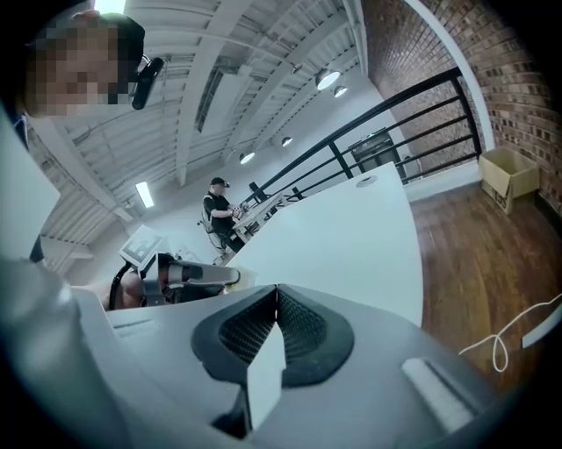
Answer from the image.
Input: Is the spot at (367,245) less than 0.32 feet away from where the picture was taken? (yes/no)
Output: No
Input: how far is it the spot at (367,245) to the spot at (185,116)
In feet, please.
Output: 9.4 feet
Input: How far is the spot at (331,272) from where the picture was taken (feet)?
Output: 0.6 feet
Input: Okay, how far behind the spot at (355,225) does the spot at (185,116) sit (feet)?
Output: 4.5 feet
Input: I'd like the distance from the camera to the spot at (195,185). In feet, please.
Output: 12.5 feet
